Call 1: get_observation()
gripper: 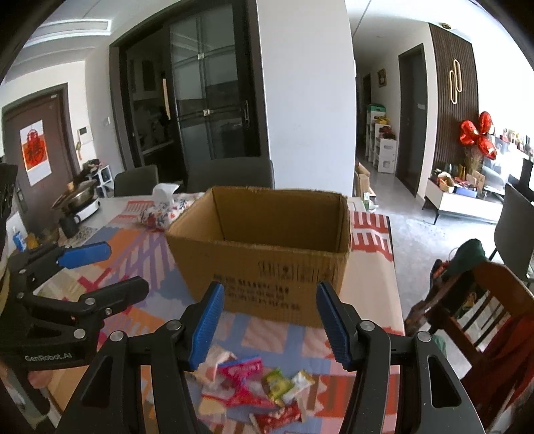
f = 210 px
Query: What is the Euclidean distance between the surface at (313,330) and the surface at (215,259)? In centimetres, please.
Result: 17.2cm.
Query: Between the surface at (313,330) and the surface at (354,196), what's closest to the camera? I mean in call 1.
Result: The surface at (313,330).
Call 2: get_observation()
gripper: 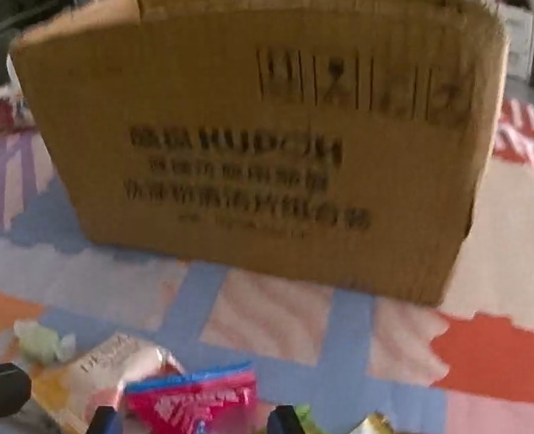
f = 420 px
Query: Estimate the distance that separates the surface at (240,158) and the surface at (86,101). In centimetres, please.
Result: 8.1cm.
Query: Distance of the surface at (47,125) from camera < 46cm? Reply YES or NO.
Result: YES.
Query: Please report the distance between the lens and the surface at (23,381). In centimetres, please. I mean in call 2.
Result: 10.1cm.
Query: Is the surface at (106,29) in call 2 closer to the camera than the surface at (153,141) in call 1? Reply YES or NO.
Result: YES.
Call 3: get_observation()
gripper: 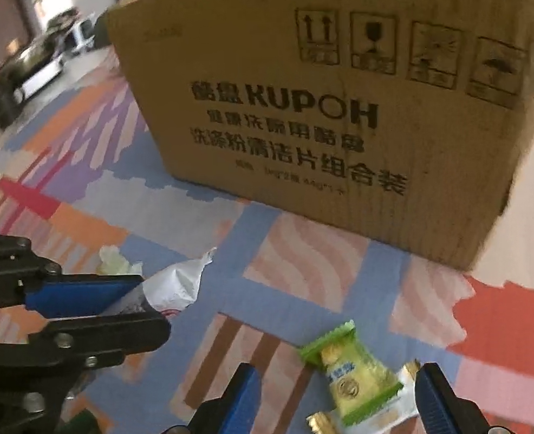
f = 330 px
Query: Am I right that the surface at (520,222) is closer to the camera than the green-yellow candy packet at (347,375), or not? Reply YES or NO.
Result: NO.
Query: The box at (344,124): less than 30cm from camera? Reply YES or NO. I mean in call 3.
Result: YES.
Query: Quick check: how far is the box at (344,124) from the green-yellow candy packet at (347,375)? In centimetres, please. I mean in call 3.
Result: 10.7cm.
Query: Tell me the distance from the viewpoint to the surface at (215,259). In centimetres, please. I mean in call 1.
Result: 23.5cm.
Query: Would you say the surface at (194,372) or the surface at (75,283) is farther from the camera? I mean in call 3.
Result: The surface at (194,372).
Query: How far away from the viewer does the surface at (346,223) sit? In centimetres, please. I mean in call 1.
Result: 25.1cm.
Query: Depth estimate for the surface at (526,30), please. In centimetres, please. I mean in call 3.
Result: 6.4cm.
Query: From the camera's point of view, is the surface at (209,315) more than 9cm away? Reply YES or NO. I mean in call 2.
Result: YES.
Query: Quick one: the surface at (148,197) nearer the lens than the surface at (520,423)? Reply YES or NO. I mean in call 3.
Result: NO.
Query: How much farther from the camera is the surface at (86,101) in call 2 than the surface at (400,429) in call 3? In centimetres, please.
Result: 7.1cm.
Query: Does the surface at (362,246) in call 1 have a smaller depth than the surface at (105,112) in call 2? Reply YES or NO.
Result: NO.
